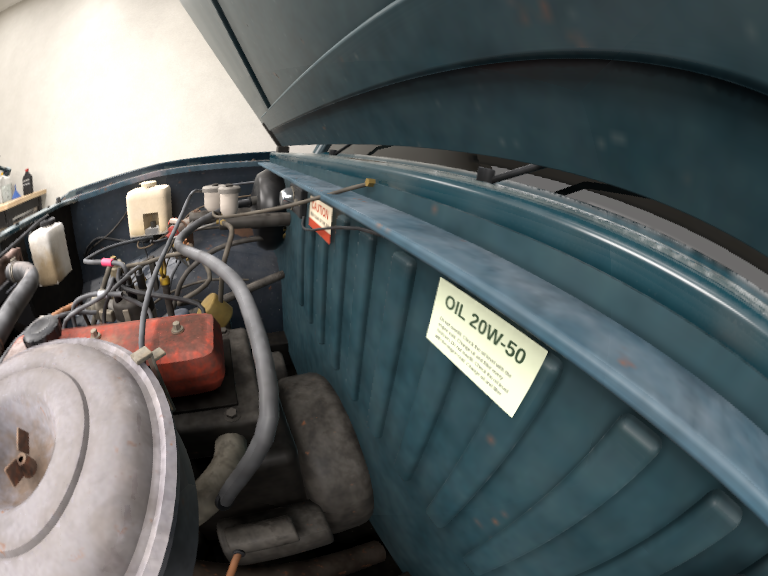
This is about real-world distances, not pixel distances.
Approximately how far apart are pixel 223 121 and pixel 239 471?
259.5cm

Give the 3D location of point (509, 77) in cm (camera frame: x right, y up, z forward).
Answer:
(7.0, 11.8, 12.1)

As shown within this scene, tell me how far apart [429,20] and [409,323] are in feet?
0.76

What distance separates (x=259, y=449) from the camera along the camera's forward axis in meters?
0.21

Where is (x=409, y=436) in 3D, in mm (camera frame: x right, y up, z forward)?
(25, -144, 255)

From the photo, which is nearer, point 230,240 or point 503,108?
point 503,108

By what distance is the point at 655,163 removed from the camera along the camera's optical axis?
83 mm

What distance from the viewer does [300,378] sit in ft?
1.65

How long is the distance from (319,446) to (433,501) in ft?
0.69

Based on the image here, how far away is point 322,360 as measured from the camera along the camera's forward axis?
0.52m

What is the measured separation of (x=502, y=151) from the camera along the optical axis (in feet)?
0.57

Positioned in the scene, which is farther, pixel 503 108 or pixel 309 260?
pixel 309 260

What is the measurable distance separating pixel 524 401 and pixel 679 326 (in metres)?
0.09

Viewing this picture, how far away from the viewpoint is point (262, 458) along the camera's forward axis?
209 mm

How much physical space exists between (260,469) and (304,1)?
21.07 inches

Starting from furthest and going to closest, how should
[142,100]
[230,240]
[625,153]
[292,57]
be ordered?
[142,100], [230,240], [292,57], [625,153]

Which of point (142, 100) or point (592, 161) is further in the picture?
point (142, 100)

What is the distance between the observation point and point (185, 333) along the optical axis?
0.914 feet

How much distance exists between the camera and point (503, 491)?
163 mm

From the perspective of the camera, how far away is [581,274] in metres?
0.12

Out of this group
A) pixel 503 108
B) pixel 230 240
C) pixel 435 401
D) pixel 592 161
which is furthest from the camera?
pixel 230 240

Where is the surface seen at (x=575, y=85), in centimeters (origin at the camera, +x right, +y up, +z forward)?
(9.2, 9.7, 9.3)

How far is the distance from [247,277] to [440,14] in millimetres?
807
